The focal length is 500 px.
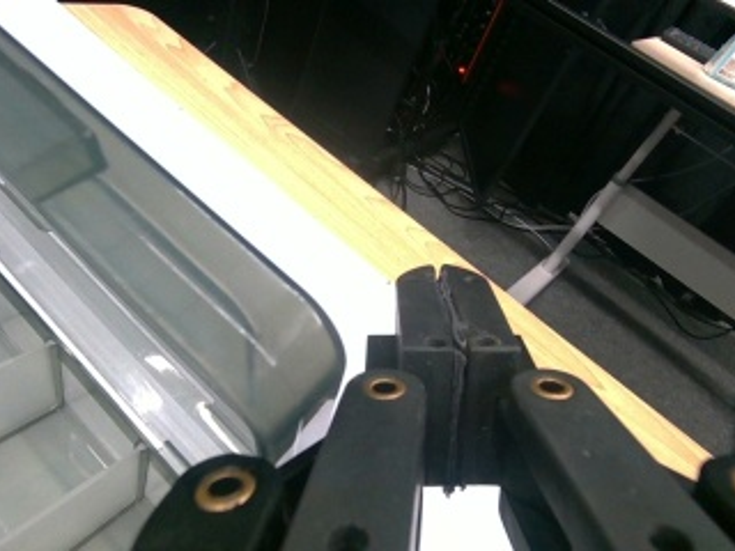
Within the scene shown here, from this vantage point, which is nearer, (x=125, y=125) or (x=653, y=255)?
(x=125, y=125)

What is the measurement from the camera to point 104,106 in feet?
1.113

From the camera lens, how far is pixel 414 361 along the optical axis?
0.078 m

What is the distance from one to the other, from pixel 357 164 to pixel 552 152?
0.707 metres

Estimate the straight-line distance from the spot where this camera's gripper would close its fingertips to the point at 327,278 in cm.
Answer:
18.8

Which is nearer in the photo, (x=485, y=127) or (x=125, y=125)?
(x=125, y=125)

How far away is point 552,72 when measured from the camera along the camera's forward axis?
1275mm

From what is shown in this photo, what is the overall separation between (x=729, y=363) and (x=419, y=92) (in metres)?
1.399

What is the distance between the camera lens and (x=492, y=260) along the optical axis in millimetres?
1588

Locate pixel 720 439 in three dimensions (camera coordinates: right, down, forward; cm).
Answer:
(99.5, 46.4, 134.7)

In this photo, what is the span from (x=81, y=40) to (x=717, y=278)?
155.8 cm

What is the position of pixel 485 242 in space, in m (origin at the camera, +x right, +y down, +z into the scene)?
(0.396, -0.111, 1.646)

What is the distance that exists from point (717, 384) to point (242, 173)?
5.725 feet

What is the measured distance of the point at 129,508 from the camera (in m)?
0.178

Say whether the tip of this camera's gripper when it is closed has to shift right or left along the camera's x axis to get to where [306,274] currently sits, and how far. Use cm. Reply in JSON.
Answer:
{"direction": "left", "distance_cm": 5.0}

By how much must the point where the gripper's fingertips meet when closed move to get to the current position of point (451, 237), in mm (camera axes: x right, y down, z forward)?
(257, -128, 1484)

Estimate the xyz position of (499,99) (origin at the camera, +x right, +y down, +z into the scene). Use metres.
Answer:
(0.430, -0.569, 1.595)

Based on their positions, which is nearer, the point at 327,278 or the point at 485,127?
the point at 327,278

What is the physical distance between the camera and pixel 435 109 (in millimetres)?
1784

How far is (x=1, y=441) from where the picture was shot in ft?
0.597

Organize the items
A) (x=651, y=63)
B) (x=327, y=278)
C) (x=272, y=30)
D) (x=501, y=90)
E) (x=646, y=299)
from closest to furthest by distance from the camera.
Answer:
(x=327, y=278) < (x=651, y=63) < (x=272, y=30) < (x=501, y=90) < (x=646, y=299)

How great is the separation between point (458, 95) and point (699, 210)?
0.902m

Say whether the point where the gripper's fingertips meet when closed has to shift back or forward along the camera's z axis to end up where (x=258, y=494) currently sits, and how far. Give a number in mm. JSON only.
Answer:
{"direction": "back", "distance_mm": 57}

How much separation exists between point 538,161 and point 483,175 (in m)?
0.312

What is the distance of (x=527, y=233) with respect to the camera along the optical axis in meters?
1.788

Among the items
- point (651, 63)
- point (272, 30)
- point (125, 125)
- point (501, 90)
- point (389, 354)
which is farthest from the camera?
point (501, 90)

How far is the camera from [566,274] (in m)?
1.665
